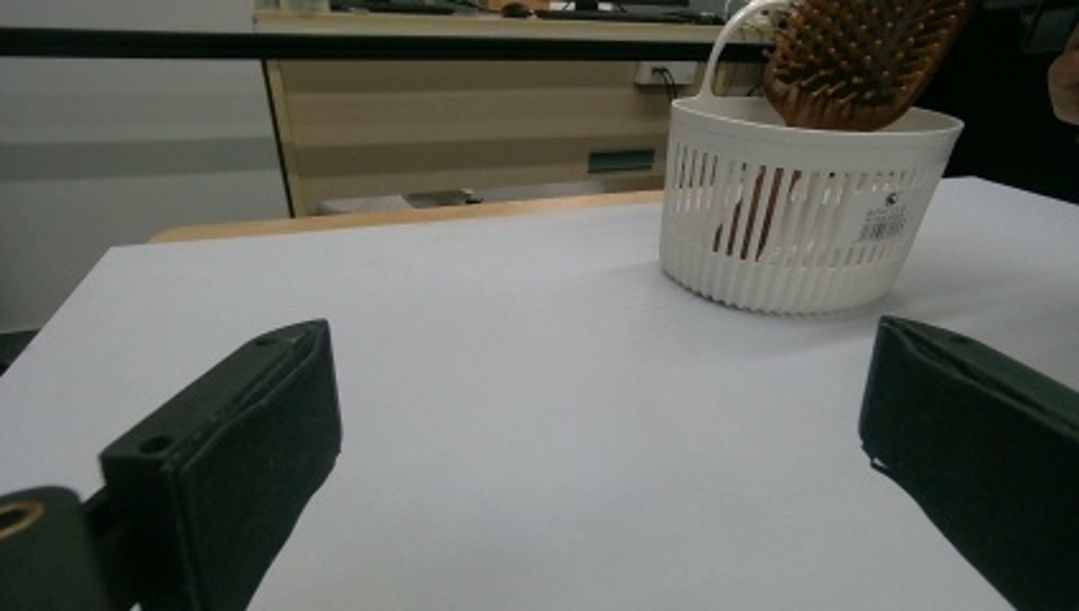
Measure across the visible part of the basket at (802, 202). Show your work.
Real span ~ 15.5 cm
Opposite edges: (672, 103), (905, 259)
Apparent span = sqrt((905 - 672)**2 + (259 - 103)**2) = 280 px
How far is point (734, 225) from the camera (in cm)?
29.0
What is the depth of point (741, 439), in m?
0.22
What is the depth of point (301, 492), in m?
0.08
